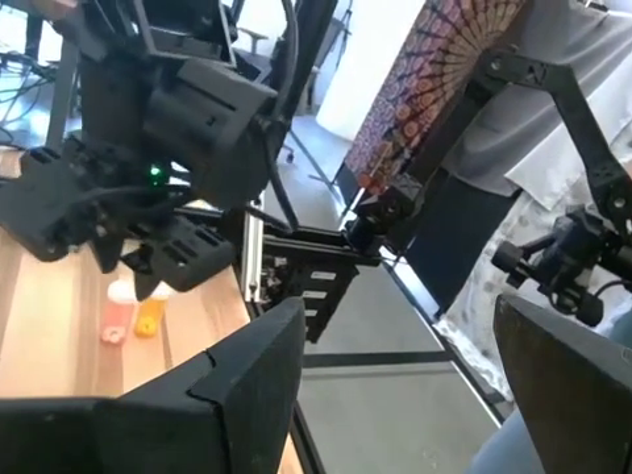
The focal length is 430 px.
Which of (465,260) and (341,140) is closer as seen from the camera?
(465,260)

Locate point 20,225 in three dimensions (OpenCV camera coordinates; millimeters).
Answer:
(-163, -6, 253)

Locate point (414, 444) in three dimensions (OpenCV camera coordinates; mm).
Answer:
(357, 754, 1508)

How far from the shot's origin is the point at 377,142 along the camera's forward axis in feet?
9.43

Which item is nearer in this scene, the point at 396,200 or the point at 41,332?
the point at 41,332

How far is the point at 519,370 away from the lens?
88 mm

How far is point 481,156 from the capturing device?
7.263 feet

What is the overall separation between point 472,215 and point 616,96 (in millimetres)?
855

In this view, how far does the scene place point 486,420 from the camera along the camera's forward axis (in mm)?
1772

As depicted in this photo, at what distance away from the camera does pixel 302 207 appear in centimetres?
281.5

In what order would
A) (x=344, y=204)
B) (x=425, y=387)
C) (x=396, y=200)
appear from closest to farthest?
1. (x=396, y=200)
2. (x=425, y=387)
3. (x=344, y=204)

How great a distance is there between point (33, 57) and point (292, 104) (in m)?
2.42

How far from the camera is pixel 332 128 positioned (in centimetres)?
392.6

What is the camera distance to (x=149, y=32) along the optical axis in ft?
0.74

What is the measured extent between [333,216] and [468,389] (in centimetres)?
141.8

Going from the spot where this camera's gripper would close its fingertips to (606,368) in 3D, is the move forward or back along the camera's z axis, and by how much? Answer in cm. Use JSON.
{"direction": "back", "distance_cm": 4.6}

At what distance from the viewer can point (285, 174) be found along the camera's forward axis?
10.457ft

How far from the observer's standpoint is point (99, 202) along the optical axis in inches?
10.57

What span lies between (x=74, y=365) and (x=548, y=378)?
41.5 cm

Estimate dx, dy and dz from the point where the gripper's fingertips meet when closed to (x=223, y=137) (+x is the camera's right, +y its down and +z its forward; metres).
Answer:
(-0.069, -0.072, 0.119)

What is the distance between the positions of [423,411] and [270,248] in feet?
4.32

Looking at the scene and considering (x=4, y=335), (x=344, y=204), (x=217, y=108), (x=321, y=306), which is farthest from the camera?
(x=344, y=204)

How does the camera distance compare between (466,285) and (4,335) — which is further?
(466,285)

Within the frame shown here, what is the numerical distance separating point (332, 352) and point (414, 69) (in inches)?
71.76

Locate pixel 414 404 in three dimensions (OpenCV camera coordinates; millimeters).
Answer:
(398, 680, 1684)

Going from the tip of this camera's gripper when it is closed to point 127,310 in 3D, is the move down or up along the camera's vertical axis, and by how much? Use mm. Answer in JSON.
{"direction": "down", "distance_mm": 49}

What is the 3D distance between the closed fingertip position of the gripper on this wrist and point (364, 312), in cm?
205.4
